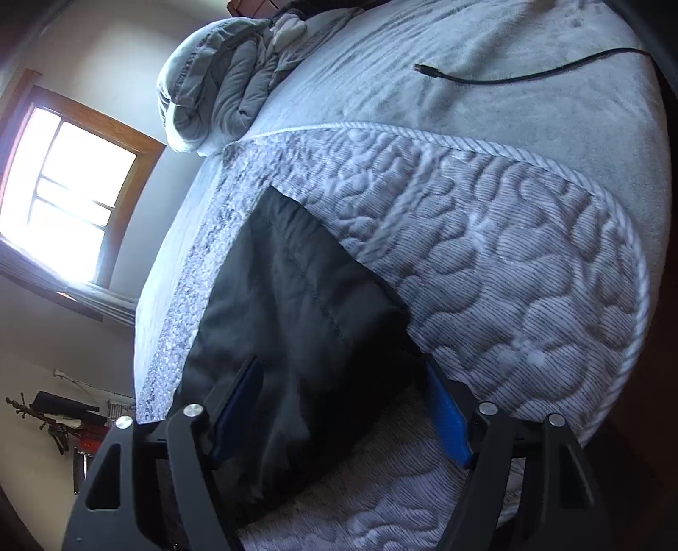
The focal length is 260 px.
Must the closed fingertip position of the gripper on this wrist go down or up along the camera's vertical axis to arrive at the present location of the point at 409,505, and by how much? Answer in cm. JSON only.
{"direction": "down", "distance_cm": 7.1}

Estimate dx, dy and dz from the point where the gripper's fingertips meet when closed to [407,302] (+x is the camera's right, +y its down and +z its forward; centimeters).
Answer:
(3.5, -2.9, 0.6)

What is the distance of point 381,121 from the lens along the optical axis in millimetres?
196

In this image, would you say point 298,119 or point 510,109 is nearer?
point 510,109

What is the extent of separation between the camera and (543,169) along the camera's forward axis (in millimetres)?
94

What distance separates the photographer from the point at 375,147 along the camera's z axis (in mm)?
188

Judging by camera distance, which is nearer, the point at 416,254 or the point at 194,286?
the point at 416,254

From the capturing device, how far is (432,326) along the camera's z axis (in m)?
0.12

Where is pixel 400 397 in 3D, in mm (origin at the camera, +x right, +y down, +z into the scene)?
(31, 54, 119)

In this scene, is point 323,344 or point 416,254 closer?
point 323,344

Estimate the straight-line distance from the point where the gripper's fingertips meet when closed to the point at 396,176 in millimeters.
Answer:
126

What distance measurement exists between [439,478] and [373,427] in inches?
1.80

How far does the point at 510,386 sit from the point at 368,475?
0.09 meters

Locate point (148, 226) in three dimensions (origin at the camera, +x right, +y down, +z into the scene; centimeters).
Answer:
(-150.8, -49.7, 161.8)

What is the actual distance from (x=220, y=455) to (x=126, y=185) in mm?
2261

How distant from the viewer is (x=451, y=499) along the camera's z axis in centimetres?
7.9

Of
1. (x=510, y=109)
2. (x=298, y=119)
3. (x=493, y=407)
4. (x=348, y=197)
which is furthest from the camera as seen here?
(x=298, y=119)

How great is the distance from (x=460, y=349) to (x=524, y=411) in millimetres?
43

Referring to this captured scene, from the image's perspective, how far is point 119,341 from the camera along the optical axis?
1804 millimetres

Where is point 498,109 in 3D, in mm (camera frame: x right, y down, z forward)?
(107, -121, 120)

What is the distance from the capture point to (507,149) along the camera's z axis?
0.369ft

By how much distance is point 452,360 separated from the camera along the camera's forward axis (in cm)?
10.8

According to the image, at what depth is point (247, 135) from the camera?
0.64 m

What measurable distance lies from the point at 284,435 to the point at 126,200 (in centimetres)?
223.0

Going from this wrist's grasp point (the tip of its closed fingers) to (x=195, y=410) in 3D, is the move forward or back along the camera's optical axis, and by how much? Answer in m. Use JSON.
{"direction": "back", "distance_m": 0.060}

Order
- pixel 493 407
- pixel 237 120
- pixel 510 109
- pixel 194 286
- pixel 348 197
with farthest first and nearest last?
pixel 237 120 → pixel 194 286 → pixel 348 197 → pixel 510 109 → pixel 493 407

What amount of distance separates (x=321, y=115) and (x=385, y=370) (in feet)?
1.09
